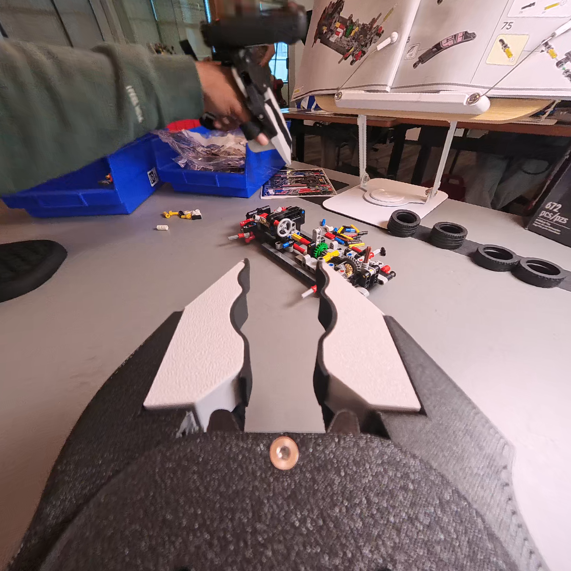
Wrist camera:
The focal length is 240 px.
[INFO] depth reading for the spot at pixel column 401, row 113: 34.9 cm
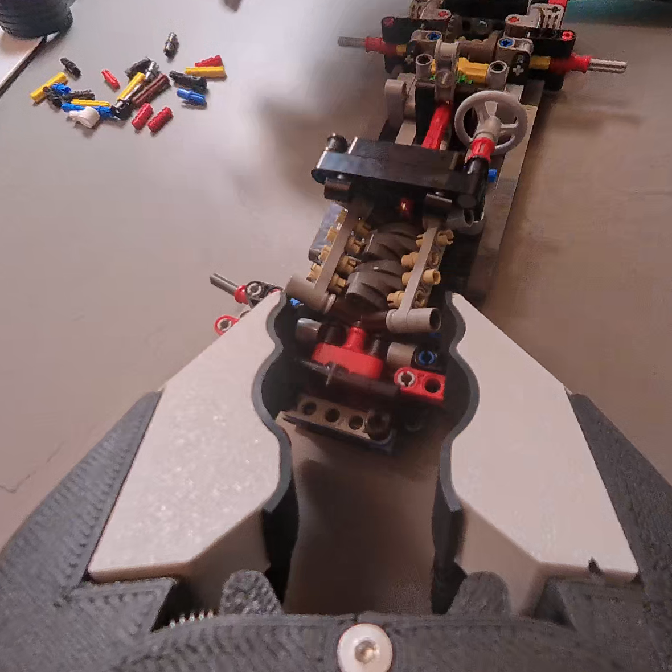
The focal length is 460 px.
[INFO] depth reading for the spot at pixel column 493, row 370: 9.7 cm
